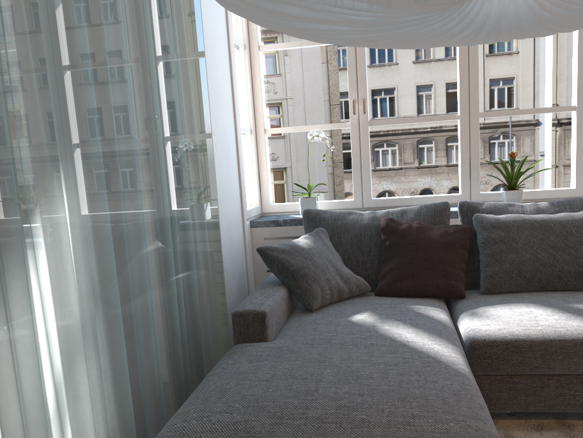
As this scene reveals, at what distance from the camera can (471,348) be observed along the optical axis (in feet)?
7.29

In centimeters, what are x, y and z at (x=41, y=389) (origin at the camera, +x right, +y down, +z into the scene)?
(-63, 43, 140)

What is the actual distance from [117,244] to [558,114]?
53.5 meters

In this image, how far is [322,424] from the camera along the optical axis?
1.52 m

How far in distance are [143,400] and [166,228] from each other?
26.4 inches

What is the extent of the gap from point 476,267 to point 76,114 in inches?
84.1

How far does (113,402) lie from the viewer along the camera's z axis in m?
1.75

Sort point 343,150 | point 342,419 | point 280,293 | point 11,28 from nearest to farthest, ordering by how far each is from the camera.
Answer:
point 11,28 → point 342,419 → point 280,293 → point 343,150

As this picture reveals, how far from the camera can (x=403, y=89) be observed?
5776 cm

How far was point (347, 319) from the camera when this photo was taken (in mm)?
2497

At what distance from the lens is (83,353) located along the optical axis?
1.60 metres

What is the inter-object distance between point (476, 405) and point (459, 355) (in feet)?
1.42

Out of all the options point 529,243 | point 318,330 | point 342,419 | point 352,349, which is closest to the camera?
point 342,419

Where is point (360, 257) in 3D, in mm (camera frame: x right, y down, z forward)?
(372, 210, 3050)

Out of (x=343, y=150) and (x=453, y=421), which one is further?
(x=343, y=150)

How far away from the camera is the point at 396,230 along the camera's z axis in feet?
9.83

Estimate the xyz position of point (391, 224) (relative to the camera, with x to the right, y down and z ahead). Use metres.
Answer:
(0.54, 0.03, 3.03)

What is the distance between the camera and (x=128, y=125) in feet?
6.52

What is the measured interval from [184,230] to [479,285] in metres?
1.57

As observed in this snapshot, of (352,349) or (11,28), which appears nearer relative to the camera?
(11,28)

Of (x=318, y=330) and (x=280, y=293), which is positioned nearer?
(x=318, y=330)

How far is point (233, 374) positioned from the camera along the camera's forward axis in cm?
193

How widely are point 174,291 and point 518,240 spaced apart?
1717 millimetres
